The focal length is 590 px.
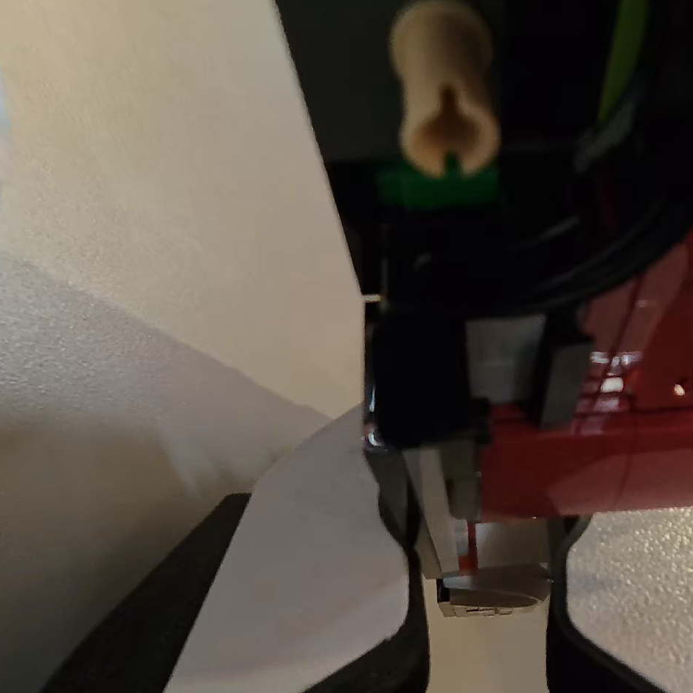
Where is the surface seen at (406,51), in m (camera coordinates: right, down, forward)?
(0.005, -0.022, 0.049)

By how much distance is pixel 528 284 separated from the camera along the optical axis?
0.055 m

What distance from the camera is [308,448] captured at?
0.107 m

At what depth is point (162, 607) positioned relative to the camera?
79mm

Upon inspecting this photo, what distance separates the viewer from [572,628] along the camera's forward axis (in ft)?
0.207

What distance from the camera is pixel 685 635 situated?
0.059 metres

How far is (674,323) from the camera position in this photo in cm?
5.8

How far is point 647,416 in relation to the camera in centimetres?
6.3

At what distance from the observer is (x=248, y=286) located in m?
0.165

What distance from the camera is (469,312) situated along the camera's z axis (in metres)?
0.054

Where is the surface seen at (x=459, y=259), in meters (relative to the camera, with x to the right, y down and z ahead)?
(0.011, -0.008, 0.058)
